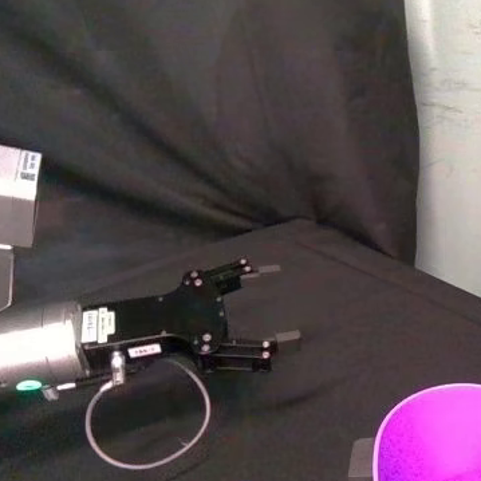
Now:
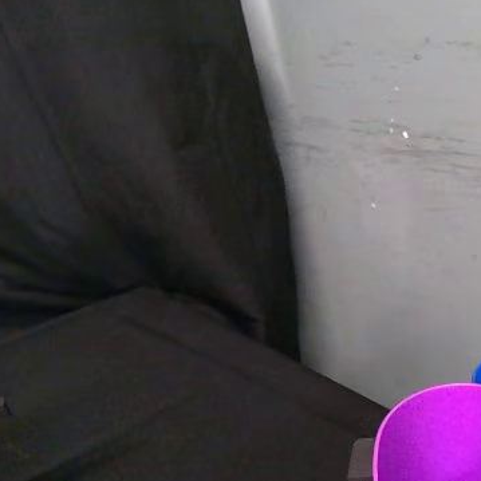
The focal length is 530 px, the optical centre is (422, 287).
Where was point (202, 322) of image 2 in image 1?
[360, 249]
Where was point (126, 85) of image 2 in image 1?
[316, 43]
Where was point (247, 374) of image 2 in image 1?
[409, 289]
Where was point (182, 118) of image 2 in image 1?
[354, 74]
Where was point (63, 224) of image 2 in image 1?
[253, 158]
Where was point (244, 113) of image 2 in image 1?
[399, 73]
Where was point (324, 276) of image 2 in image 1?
[443, 227]
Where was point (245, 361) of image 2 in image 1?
[405, 279]
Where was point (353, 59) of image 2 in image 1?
out of view
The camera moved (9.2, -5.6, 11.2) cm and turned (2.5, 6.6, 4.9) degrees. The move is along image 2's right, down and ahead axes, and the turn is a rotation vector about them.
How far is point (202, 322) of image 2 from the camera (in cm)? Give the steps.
Match in image 1: (360, 249)
Lens distortion: small
Without the rotation = (360, 249) rotated by (-2.5, -6.6, -4.9) degrees = (295, 280)
Parallax in x = 295 - 202 = 93 px
Pixels from centre = 295 - 422 = -127 px
Depth = (focal length * move right - pixels from centre * move ahead) / parallax = (530 * 9.2 - (-127) * 11.2) / 93 = (4876 - (-1422.4)) / 93 = 6298.4 / 93 = 67.7 cm
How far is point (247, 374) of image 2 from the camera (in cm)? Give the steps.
Match in image 1: (409, 289)
Lens distortion: small
Without the rotation = (409, 289) rotated by (-2.5, -6.6, -4.9) degrees = (349, 316)
Parallax in x = 349 - 247 = 102 px
Pixels from centre = 349 - 422 = -73 px
Depth = (focal length * move right - pixels from centre * move ahead) / parallax = (530 * 9.2 - (-73) * 11.2) / 102 = (4876 - (-817.6)) / 102 = 5693.6 / 102 = 55.8 cm
